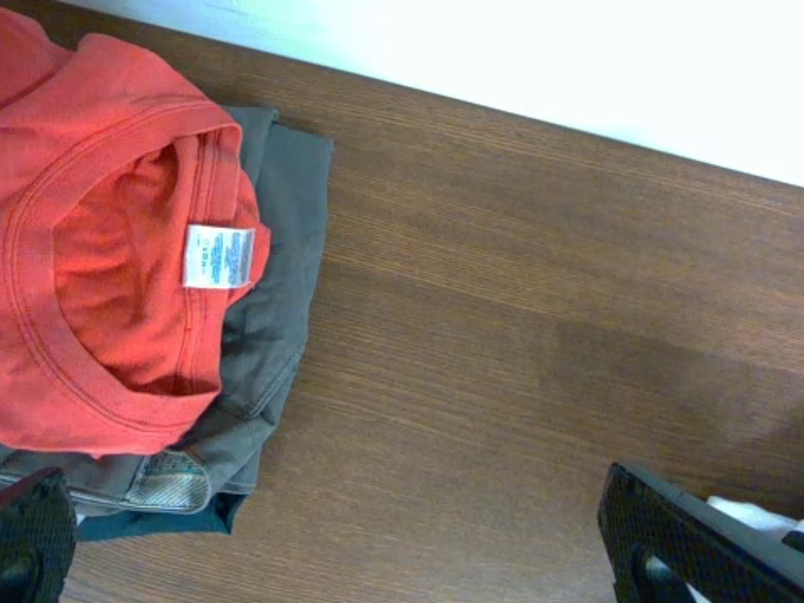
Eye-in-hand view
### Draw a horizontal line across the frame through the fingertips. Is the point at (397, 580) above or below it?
below

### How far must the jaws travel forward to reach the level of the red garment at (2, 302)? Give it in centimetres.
17.6 centimeters

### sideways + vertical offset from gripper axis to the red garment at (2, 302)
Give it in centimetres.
left by 17.3 centimeters / down by 4.9 centimeters

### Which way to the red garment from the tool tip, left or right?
left

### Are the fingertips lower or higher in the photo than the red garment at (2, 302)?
lower

